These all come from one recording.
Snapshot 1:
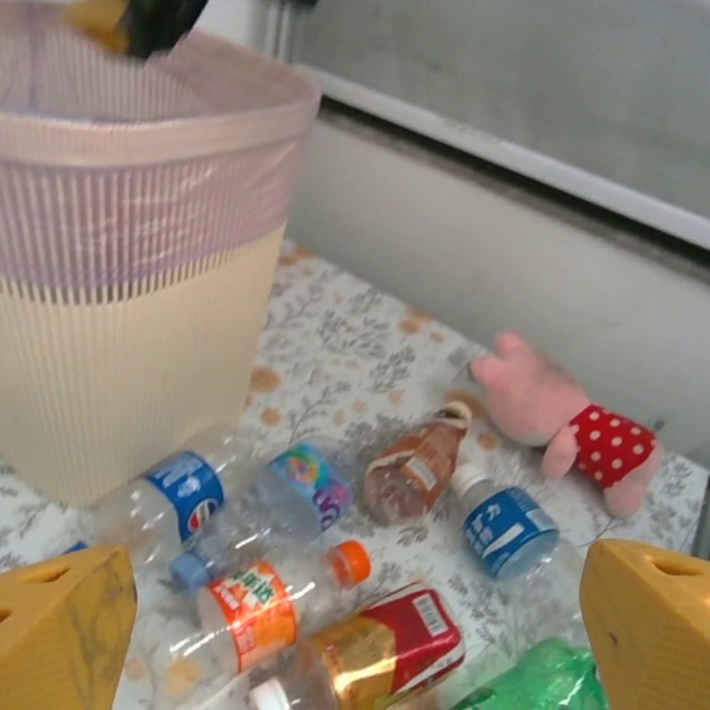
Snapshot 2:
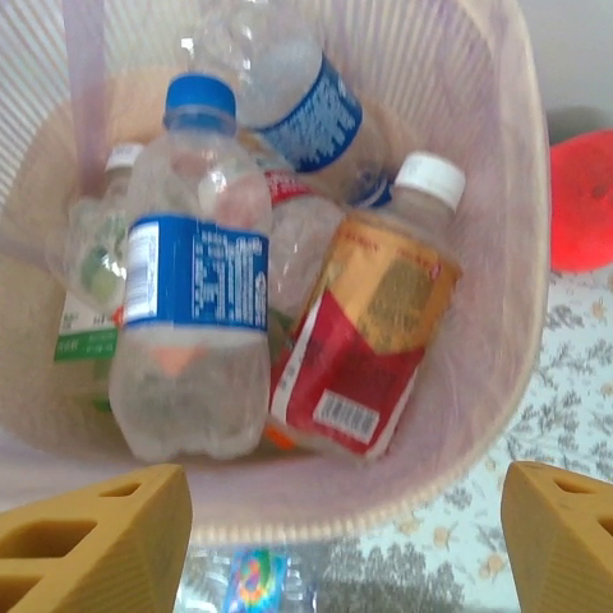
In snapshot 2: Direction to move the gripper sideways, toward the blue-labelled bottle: left.
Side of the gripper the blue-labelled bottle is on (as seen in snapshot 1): right
